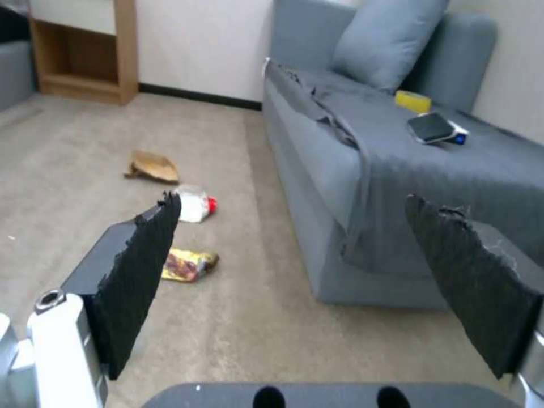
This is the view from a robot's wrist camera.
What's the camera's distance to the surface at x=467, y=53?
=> 41.8 inches or so.
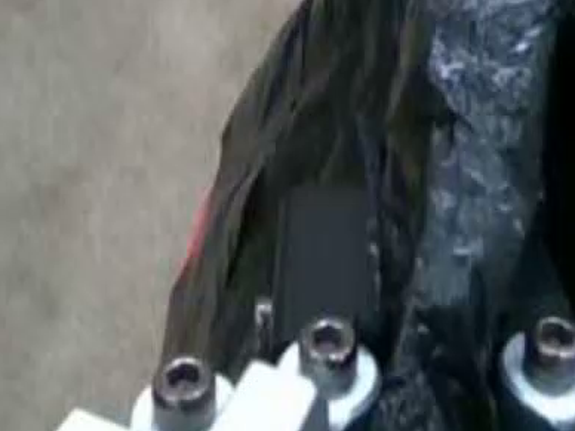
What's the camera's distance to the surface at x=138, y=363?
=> 20.0 inches or so.
